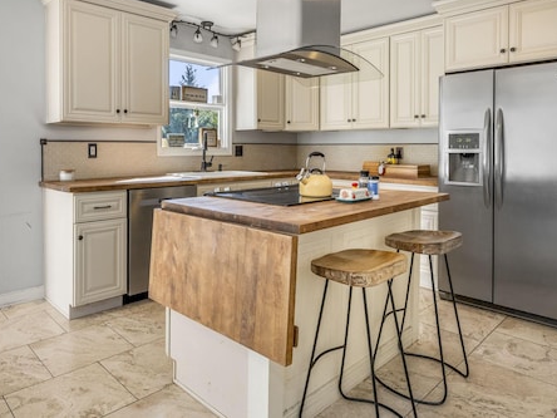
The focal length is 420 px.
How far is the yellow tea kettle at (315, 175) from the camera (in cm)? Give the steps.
Opposite edges: (314, 151), (314, 198)
Physical span ~ 26.2 cm
Span in pixels = 198 - 151 = 47 px
Distance = focal length * physical span / span in pixels = 420 * 26.2 / 47 = 234.1 cm
